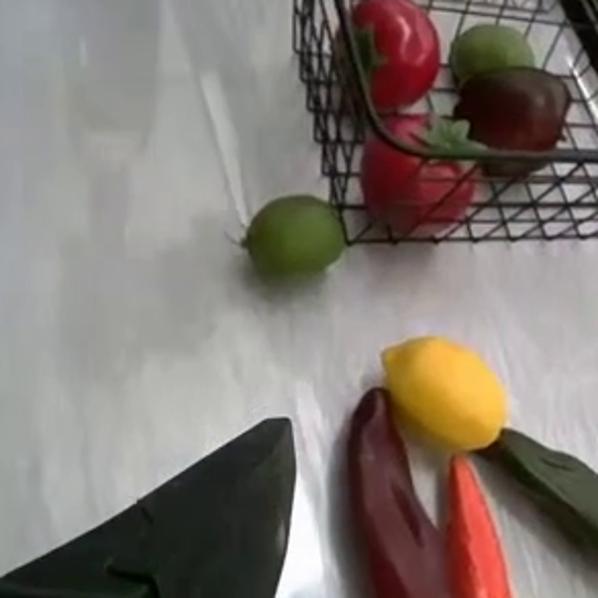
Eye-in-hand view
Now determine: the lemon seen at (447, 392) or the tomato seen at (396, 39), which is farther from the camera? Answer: It's the tomato.
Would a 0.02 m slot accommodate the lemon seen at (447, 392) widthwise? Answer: no
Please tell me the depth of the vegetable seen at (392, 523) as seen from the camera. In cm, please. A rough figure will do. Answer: Depth: 31 cm.
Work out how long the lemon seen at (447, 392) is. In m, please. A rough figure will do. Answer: Somewhere around 0.07 m.
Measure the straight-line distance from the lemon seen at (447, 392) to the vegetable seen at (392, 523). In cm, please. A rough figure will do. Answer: roughly 7 cm
